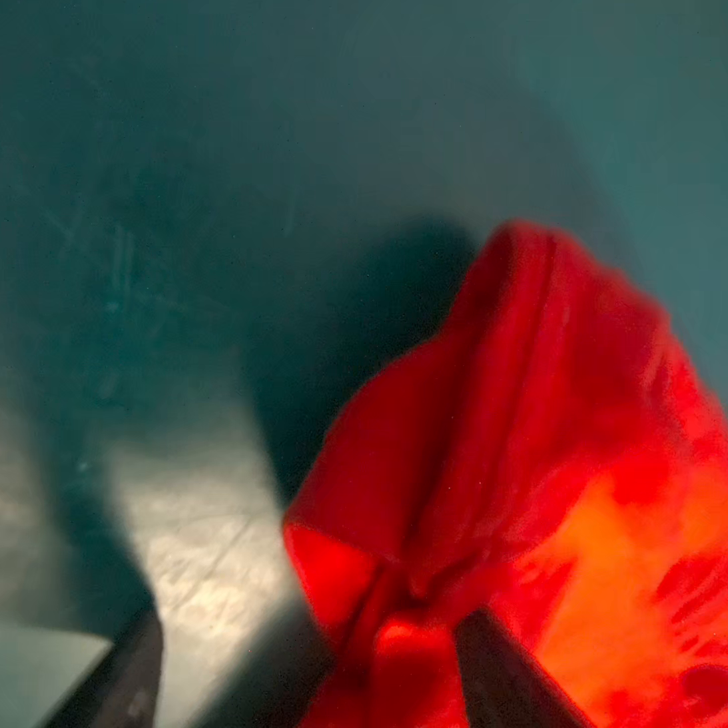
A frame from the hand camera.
The gripper needs to line up with the red cloth @ (517, 429); what side-to-side move does that take, in millimeters? Positive means left.
-37
camera view, up or down, to get the fingers pointed at the red cloth @ (517, 429)
up
